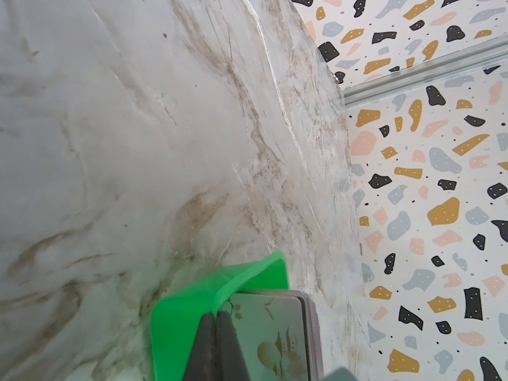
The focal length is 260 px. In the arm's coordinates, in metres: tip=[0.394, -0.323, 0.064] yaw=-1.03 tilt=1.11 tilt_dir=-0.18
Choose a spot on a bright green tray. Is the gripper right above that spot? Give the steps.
Bright green tray: pixel (170, 338)
Going straight down, the gripper lands at: (132, 311)
Gap right in the image: about 0.007 m
Gap up in the image: about -0.010 m
Image right, in the arm's axes = (cos(yaw), sin(yaw)) = (cos(-1.03), sin(-1.03)) = (0.515, -0.857)
Image up, in the arm's axes = (-sin(yaw), cos(yaw)) = (0.857, 0.515)
Move = gap right * image right + gap up * image up = 0.007 * (0.515, -0.857) + (-0.010) * (0.857, 0.515) = (-0.005, -0.011) m
Goal = tip + move = (0.394, -0.323) + (-0.005, -0.011) = (0.389, -0.334) m
Distance to move = sqrt((-0.005)^2 + (-0.011)^2) = 0.012 m
Lined up (within 0.02 m)? 0.012 < 0.02, so yes
